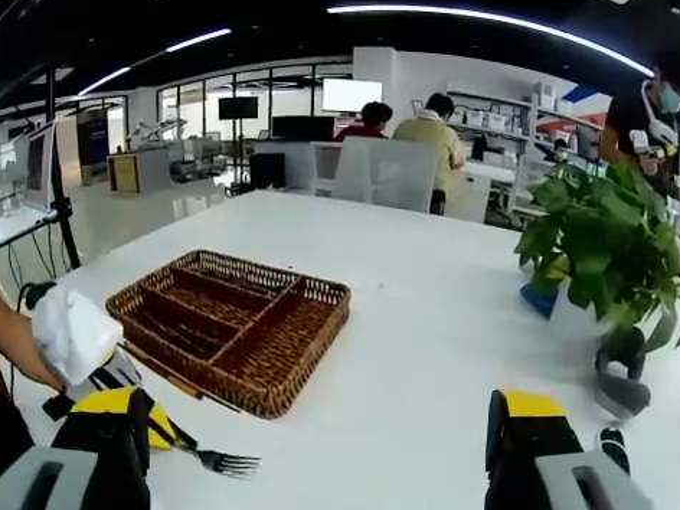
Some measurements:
How far apart, point to point, are the white glove at (74, 333) and point (120, 68) in cm? Number only.

669.6

Figure out whether point (232, 107) or point (195, 254) is nearer the camera.

point (195, 254)

Guess how far the white glove at (74, 333) is from the lens. Give it in cm. Number only.

15.8

Of point (251, 173) and point (306, 480), which sits deeper in the scene?

point (251, 173)

Depth reading at point (193, 349) in cm? Number only.

39.8

Which is nearest the camera out of point (494, 285) and point (120, 68)?

point (494, 285)

How far is point (494, 285) away from point (193, 349) in cm? Number only.

66.3

